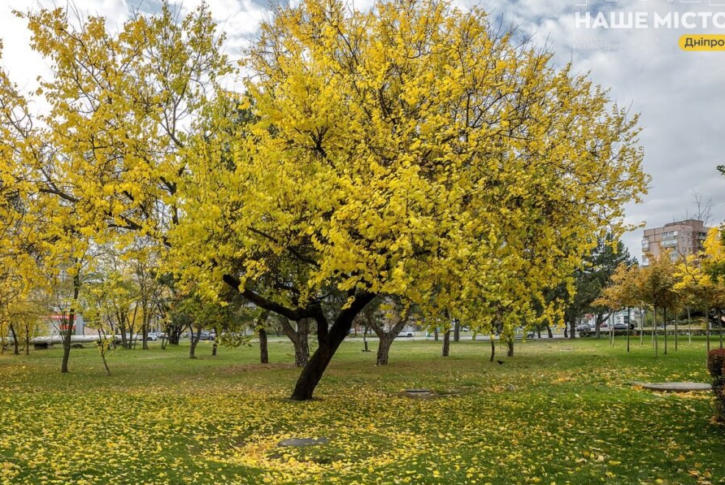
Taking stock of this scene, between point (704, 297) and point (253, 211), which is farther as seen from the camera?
point (704, 297)

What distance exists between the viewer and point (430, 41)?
506 inches

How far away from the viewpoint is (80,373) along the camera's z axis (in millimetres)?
22160

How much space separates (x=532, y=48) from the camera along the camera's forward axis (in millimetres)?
13612

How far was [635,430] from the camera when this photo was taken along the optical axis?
942 cm

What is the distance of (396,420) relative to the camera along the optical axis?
37.8 ft

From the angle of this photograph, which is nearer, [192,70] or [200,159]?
[200,159]

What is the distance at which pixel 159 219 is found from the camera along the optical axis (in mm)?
12883

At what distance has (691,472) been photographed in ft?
22.9

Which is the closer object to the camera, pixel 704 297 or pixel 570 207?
pixel 570 207

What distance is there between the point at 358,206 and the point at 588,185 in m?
7.70

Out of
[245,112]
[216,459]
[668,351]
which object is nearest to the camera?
[216,459]

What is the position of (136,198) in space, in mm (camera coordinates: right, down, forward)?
(-4330, -840, 9768)

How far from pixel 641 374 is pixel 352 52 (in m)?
14.5

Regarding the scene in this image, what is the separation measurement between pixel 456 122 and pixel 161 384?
1444 centimetres

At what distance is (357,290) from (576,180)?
626 cm

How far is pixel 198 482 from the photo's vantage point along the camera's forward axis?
685cm

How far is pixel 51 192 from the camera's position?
1071 cm

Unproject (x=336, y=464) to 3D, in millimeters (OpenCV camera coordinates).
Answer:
(-407, 3383, 7937)

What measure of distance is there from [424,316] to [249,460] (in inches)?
178

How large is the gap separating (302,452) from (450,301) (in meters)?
3.80

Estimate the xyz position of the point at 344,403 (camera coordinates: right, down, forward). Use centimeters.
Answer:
(-49, 427, 1382)

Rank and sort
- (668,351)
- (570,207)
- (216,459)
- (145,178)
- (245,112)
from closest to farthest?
1. (216,459)
2. (145,178)
3. (570,207)
4. (245,112)
5. (668,351)
